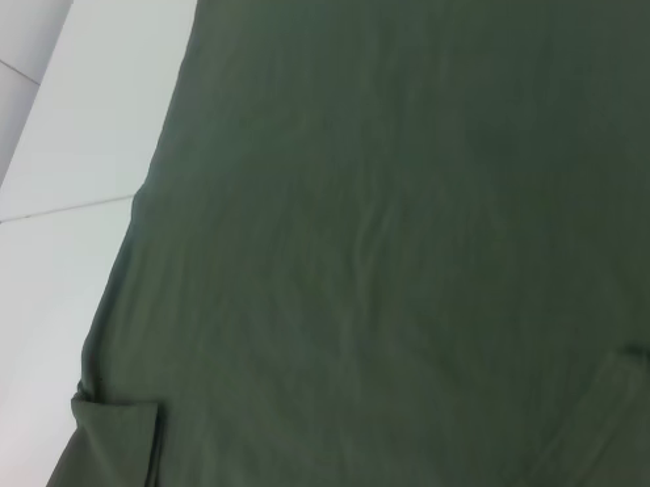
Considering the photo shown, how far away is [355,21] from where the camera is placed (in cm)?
56.7

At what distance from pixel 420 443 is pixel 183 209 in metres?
0.300

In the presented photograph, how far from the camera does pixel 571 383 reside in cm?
34.8

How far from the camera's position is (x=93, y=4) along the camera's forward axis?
2.985 ft

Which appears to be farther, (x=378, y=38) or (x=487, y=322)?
(x=378, y=38)

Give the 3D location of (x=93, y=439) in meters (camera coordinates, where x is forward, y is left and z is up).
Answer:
(0.551, 0.158, -0.134)

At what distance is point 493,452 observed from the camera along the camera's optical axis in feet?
1.180

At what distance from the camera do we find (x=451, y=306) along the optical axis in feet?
1.335

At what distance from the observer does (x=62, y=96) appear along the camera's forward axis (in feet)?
2.828

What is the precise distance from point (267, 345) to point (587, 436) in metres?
0.210

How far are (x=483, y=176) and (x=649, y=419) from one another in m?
0.158

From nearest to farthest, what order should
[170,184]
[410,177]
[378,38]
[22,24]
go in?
[410,177] < [378,38] < [170,184] < [22,24]

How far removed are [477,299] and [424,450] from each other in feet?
0.257

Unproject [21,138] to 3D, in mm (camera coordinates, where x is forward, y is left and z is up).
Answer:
(891, 336, 117)

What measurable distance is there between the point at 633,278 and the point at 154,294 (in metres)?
0.354

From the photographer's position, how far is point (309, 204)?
515mm

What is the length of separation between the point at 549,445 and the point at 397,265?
13.6 centimetres

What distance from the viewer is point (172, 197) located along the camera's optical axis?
628mm

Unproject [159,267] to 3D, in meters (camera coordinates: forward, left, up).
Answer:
(0.597, 0.124, -0.018)

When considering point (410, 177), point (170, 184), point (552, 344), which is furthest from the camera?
point (170, 184)

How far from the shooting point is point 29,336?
0.693 metres

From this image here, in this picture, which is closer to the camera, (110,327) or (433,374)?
(433,374)

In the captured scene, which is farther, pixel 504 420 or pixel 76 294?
pixel 76 294
